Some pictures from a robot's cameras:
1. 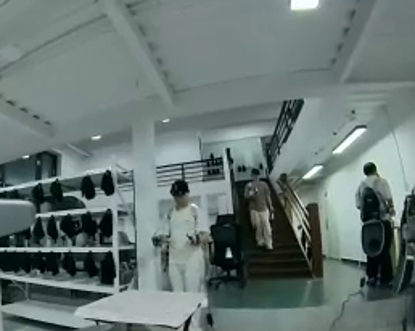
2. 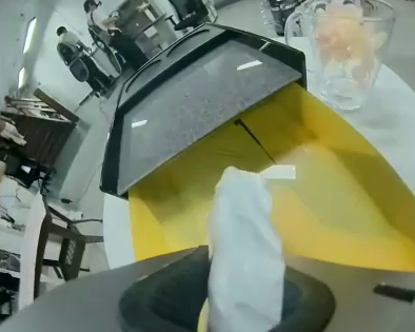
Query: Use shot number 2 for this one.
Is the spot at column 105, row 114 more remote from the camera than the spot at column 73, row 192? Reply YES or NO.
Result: YES.
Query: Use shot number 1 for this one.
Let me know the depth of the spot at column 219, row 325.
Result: 2.3 m.
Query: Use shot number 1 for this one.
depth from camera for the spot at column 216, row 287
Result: 3.5 m.
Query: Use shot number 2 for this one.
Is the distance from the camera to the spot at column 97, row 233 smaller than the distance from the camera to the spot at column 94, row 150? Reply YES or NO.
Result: YES.
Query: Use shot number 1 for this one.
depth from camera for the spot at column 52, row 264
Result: 2.1 m.
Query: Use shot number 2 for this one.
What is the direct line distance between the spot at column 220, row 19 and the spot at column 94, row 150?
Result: 3.5 m.
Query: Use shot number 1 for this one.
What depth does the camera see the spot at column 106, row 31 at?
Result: 1.9 m.
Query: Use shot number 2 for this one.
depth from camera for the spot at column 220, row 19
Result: 2.6 m.
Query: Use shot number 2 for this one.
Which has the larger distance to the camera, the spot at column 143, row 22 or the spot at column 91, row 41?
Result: The spot at column 91, row 41.
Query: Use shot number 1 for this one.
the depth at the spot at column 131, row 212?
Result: 2.7 m.
